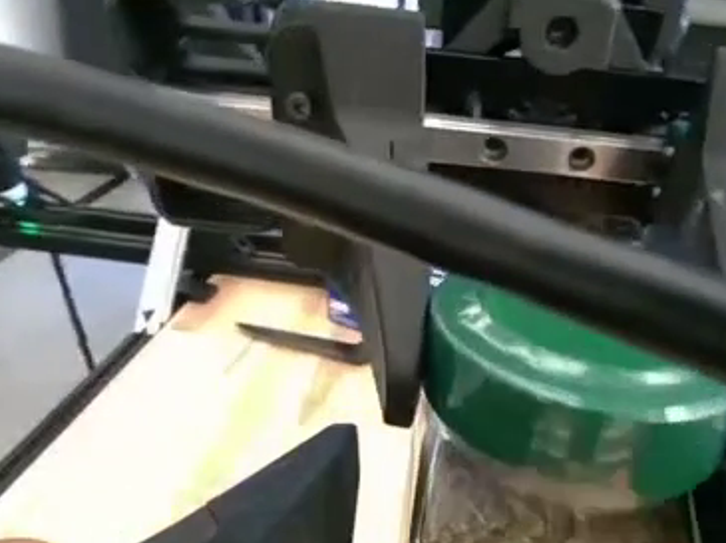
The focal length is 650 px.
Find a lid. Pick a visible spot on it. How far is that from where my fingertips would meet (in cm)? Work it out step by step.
Where the fingertips would meet: at (515, 451), depth ≈ 10.9 cm
Lid: at (567, 404), depth ≈ 7.3 cm
Forward = object depth - fingertip depth = 7.3 - 10.9 = -3.6 cm
Right of the fingertips ≈ 0.3 cm
Down from the fingertips ≈ -1.1 cm
Straight-line distance = √(forward² + right² + down²) = √((-3.6)² + 0.3² + (-1.1)²) = 3.8 cm
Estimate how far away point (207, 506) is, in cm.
7.5
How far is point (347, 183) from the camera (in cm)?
4.9
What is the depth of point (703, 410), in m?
0.076
